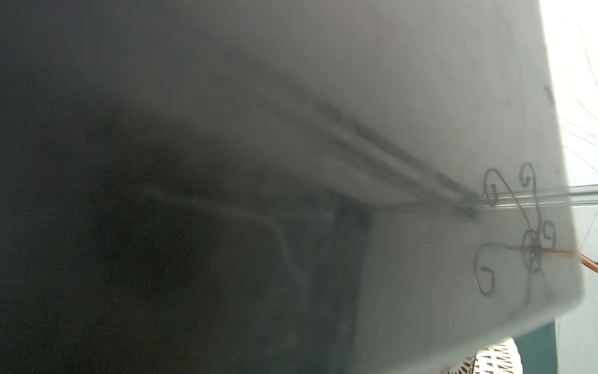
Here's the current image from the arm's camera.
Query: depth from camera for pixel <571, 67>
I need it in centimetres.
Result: 31
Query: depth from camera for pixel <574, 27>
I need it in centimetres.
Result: 27
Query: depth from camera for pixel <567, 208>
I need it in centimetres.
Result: 54
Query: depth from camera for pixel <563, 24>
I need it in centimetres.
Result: 28
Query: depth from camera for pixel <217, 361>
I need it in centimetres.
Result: 19
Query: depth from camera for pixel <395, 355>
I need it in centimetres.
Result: 28
